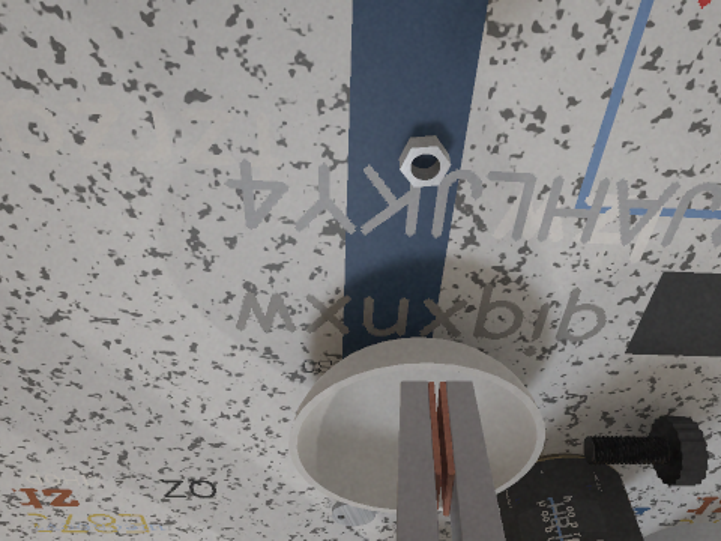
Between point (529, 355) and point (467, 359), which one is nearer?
point (467, 359)

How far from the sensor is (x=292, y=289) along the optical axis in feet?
0.685

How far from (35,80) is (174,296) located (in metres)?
0.080

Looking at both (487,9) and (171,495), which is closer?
(487,9)

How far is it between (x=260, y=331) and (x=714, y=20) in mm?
173

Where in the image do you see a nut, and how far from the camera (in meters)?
(430, 173), 0.174 meters

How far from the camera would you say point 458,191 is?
7.17 inches

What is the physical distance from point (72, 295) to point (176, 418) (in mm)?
74

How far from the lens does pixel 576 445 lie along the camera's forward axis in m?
0.268

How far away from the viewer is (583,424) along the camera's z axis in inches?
10.15

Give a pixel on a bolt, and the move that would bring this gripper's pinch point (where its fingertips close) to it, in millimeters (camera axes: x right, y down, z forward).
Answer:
[663, 448], offset (112, 48, 122)

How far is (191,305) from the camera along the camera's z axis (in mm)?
215

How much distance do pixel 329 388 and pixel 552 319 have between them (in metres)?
0.087

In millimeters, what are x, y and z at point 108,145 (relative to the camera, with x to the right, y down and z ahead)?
(-72, -36, 175)

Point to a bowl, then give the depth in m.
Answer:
[368,418], 0.248 m

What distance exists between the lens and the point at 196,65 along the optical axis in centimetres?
15.9

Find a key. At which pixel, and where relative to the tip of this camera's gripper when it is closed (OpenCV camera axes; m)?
(352, 514), offset (-0.019, 0.097, 0.182)

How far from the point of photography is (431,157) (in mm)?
175

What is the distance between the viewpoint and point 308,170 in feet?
0.586

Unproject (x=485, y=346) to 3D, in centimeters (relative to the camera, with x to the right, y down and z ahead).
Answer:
(4.9, 2.9, 22.6)
